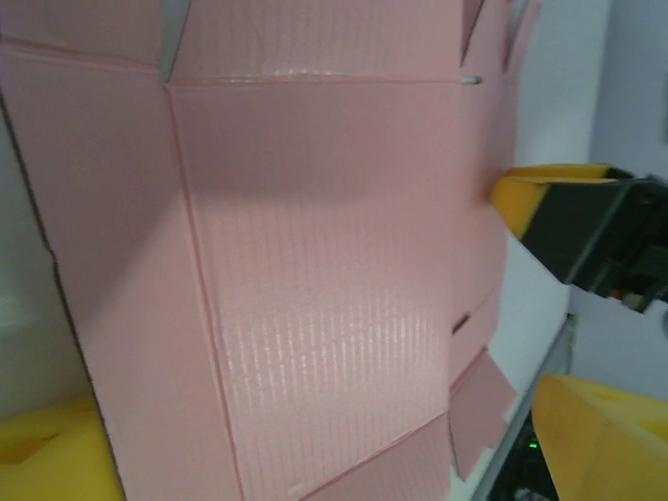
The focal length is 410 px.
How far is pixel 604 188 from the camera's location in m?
0.198

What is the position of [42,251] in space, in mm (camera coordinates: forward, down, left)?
(77, 0, 55)

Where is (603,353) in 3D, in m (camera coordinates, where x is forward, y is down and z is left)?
(0.692, 0.175, -0.466)

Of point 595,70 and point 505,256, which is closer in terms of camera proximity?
point 505,256

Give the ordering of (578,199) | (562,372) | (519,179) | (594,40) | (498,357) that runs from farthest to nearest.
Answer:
(562,372), (594,40), (498,357), (519,179), (578,199)

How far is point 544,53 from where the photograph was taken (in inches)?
12.66

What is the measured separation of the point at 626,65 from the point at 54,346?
28.16 inches

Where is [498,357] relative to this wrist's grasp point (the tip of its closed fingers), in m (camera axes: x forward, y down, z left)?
(0.268, 0.060, -0.147)

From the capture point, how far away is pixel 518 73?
275 mm

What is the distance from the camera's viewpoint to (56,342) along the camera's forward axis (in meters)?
0.082

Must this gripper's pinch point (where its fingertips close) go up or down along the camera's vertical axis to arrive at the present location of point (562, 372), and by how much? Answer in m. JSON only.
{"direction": "down", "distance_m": 0.164}

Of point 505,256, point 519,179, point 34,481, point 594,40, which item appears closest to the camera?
point 34,481

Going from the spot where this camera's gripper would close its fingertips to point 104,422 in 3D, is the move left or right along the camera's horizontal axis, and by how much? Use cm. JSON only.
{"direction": "left", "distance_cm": 4.5}

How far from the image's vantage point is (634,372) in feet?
2.207

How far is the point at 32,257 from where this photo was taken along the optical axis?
0.076 metres

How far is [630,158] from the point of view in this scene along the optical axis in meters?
0.574

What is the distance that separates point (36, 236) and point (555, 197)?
0.227 meters

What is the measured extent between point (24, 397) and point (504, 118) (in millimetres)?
281

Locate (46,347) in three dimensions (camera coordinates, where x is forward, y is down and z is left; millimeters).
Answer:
(81, 19, 57)

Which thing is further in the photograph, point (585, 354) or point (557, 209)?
point (585, 354)

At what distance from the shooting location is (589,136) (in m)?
0.571

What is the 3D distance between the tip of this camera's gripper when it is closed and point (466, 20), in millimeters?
195

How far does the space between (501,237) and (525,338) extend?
0.651 ft

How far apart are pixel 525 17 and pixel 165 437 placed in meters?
0.297

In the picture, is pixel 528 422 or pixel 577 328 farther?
pixel 577 328

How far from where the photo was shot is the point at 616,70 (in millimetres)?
562

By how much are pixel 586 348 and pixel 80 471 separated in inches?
31.97
